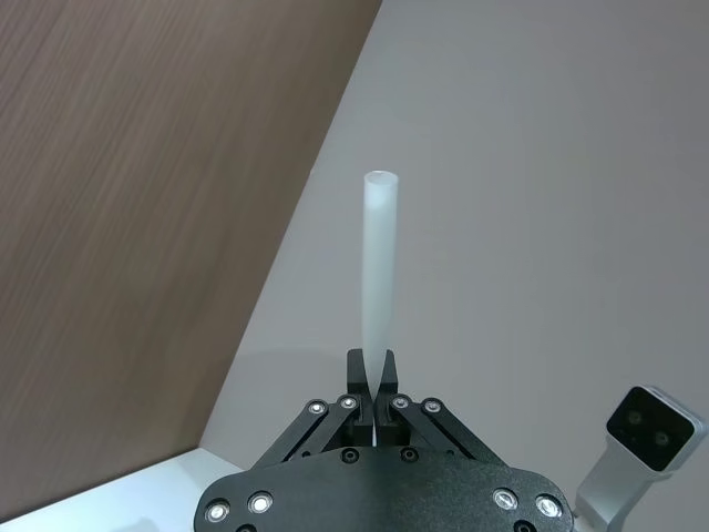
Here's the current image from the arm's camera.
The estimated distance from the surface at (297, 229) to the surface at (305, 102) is 9 in.
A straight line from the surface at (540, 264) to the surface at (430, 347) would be 9 in long.
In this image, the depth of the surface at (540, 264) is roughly 28 in.
